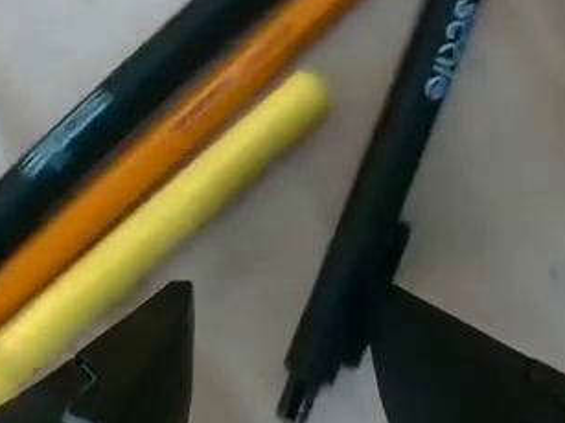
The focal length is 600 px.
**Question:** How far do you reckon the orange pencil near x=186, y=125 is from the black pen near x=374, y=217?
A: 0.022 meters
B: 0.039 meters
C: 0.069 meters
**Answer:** B

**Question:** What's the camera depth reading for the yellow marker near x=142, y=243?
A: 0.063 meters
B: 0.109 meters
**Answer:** B

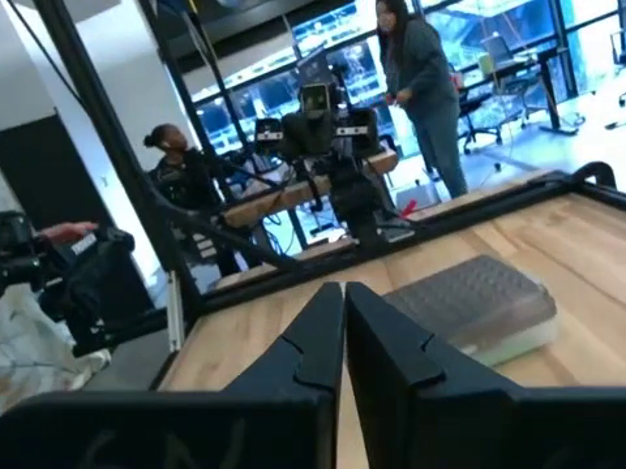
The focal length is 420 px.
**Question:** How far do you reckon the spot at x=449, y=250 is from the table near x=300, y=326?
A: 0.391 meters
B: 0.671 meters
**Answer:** B

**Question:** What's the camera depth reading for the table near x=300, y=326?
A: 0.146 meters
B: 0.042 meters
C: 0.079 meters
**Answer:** C

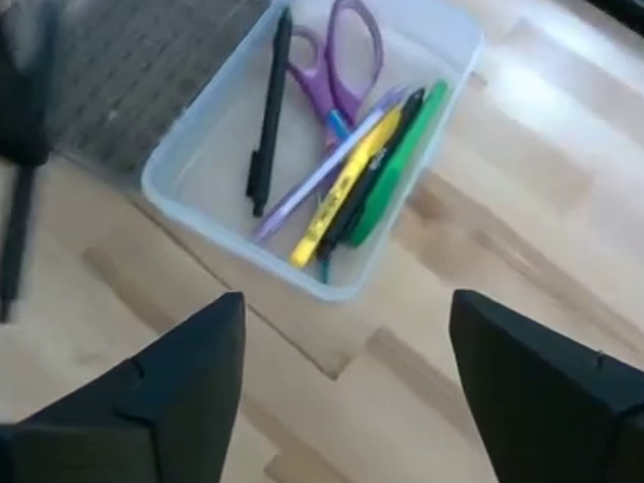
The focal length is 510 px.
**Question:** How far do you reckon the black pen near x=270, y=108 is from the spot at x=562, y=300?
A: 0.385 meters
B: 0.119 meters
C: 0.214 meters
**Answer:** C

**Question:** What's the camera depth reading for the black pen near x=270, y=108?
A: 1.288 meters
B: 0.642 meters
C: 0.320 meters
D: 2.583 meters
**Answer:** C

